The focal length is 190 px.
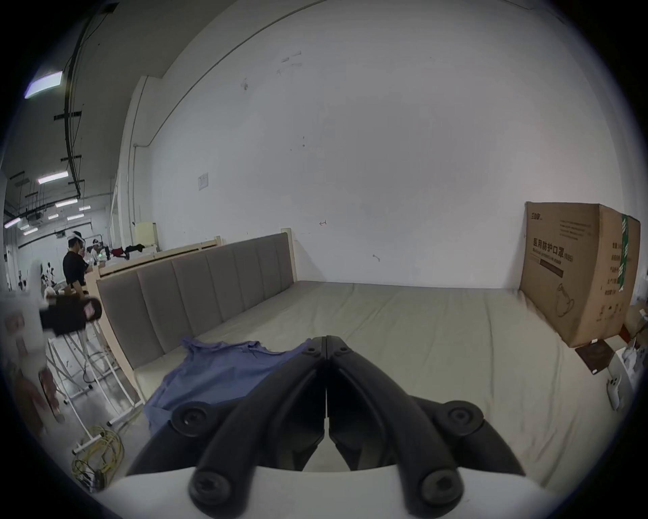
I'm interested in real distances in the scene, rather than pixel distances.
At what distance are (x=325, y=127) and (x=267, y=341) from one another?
1.243 meters

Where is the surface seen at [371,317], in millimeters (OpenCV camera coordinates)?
(201, 243, 774)

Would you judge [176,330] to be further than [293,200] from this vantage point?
No

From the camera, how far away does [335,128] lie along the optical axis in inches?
40.31

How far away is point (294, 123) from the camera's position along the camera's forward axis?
1.124m

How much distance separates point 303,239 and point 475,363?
117.9cm

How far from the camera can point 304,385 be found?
0.068m

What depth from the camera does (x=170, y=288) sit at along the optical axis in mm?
590

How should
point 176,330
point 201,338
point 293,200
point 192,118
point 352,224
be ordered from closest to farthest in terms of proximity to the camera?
1. point 176,330
2. point 201,338
3. point 352,224
4. point 293,200
5. point 192,118

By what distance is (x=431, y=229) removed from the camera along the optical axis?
3.066ft

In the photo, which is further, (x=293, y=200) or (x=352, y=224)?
(x=293, y=200)

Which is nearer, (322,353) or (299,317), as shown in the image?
(322,353)

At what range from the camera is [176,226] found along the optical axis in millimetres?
2170

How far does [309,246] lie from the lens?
1.306m

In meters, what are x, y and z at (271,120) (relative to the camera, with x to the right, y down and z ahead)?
(-0.407, -1.072, 1.191)

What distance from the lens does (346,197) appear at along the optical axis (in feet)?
3.646

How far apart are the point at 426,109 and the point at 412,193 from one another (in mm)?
516

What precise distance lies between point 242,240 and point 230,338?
1.093 m

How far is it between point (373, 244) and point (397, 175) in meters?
0.428

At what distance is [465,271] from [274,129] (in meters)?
1.600

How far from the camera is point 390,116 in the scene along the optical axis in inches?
33.92

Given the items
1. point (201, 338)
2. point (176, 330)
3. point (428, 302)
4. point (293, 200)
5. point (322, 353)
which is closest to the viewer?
point (322, 353)

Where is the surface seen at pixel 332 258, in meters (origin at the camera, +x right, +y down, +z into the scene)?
(0.057, -0.009, 1.250)
